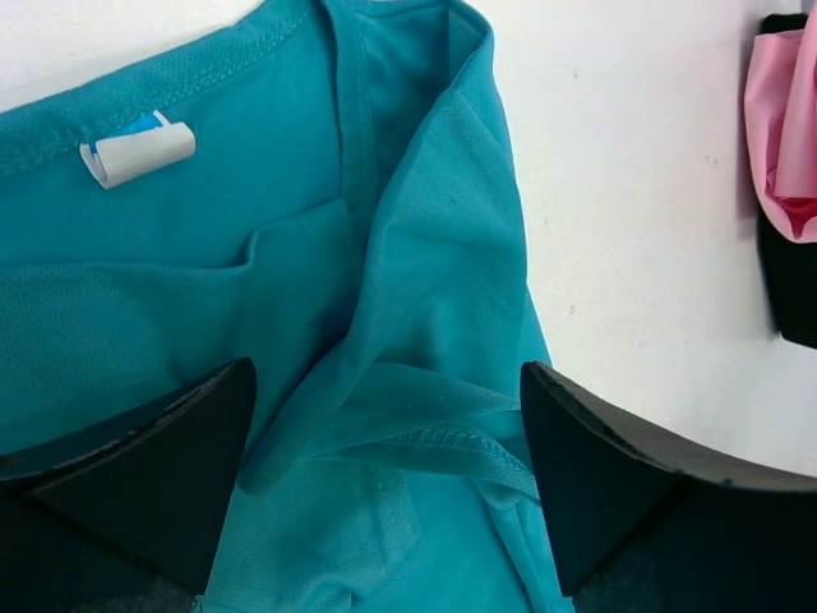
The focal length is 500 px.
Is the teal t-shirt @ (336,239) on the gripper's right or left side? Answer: left
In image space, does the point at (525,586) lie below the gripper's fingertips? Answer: yes
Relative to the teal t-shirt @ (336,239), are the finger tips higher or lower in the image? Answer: lower
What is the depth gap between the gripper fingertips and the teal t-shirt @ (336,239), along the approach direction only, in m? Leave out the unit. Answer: 0.057
